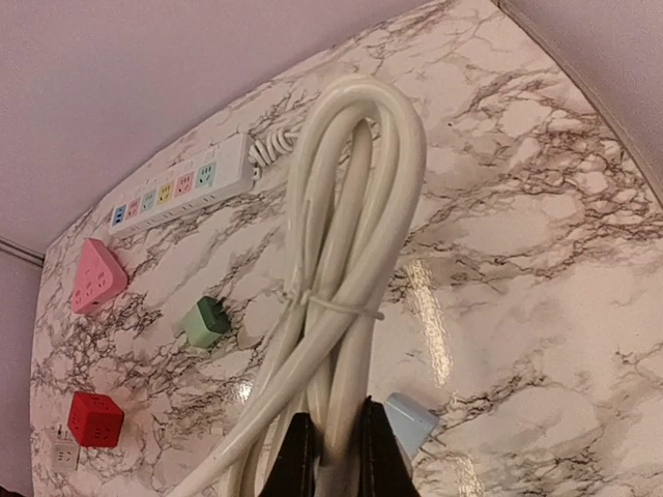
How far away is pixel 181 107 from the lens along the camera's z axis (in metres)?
0.539

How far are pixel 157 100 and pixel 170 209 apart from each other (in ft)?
0.673

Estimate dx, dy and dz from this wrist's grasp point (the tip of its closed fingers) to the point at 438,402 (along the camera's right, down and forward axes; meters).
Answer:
(0.089, 0.070, 0.159)

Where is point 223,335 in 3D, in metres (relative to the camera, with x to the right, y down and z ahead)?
(-0.109, 0.098, 0.374)

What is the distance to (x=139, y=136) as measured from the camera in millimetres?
567

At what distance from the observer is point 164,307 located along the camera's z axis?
0.437m

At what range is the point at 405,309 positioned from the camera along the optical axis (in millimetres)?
294

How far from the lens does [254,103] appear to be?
510 millimetres

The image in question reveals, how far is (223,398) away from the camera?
1.129 ft

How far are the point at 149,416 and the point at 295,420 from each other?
1.343 ft

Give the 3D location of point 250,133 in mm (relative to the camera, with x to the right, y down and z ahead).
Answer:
(-103, -160, 483)

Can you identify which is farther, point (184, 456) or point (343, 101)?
point (184, 456)

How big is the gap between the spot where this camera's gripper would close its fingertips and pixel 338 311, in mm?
36

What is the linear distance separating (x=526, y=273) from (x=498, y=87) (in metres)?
0.206

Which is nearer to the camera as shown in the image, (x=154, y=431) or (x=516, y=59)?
(x=516, y=59)

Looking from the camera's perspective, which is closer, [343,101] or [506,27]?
[343,101]

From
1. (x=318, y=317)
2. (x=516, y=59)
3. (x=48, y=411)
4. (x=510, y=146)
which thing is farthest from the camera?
(x=48, y=411)

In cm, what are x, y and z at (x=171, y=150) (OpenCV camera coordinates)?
(-26.7, -16.8, 57.9)

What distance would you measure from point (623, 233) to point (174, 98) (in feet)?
2.033

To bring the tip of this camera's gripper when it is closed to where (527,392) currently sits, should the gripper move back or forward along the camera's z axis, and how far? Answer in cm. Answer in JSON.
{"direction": "forward", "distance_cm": 12.9}

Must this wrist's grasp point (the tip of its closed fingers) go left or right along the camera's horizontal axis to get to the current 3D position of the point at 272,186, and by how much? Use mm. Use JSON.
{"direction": "left", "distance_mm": 61}

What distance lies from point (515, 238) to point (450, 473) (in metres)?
0.197

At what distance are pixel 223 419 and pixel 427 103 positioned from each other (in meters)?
0.404

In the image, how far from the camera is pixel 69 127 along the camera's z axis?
507 mm

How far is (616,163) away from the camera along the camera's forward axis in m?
0.241

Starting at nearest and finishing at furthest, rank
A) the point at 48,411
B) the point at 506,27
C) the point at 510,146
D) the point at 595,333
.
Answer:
the point at 595,333
the point at 510,146
the point at 506,27
the point at 48,411

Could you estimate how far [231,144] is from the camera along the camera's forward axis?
0.442 meters
